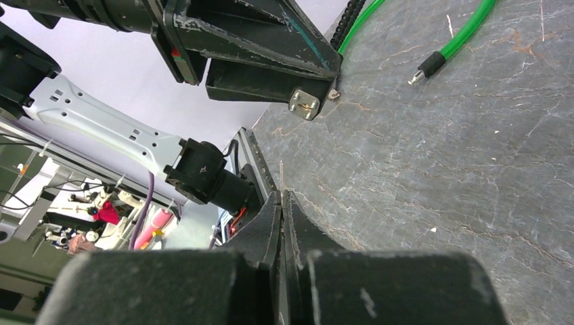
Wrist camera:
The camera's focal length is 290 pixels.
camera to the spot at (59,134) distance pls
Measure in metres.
about 0.681 m

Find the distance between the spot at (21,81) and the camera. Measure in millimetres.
about 368 mm

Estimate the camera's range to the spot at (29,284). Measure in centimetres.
about 467.2 cm

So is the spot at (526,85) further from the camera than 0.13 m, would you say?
yes

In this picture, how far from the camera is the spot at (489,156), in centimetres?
about 23.5 cm

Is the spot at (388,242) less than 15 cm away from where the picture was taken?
no

